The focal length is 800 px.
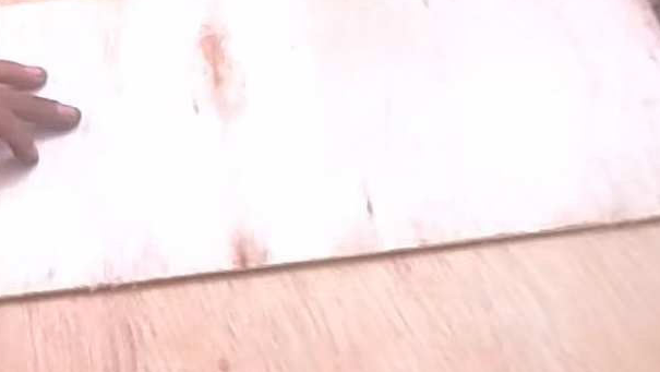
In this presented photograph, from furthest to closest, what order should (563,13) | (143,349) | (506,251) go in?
(563,13), (506,251), (143,349)

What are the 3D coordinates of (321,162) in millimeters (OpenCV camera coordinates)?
(-6, -15, 486)

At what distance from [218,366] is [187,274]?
0.174 ft

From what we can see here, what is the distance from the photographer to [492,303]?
1.523 ft

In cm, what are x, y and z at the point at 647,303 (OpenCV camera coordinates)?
(17.0, 6.3, 47.1)

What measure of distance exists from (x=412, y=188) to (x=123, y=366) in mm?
193

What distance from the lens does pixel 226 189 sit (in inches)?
18.80

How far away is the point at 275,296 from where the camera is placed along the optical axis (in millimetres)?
456

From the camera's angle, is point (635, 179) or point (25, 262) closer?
point (25, 262)

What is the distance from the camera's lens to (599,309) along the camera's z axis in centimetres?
46.8

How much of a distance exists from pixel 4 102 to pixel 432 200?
256mm

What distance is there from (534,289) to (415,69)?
5.92 inches

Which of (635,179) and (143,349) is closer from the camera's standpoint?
(143,349)

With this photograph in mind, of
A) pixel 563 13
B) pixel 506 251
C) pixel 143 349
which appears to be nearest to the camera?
pixel 143 349

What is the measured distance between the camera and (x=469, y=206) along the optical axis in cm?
48.3

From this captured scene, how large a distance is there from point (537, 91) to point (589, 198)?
0.239 ft

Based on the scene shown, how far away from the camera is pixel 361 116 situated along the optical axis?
500 mm

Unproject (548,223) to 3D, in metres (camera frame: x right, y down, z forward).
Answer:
(0.123, 0.020, 0.486)

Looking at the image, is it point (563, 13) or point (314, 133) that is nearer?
point (314, 133)

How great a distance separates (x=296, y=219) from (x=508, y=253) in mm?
121

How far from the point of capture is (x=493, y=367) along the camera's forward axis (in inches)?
17.66

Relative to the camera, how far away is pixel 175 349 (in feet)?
1.432

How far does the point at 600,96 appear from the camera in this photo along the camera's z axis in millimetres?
521
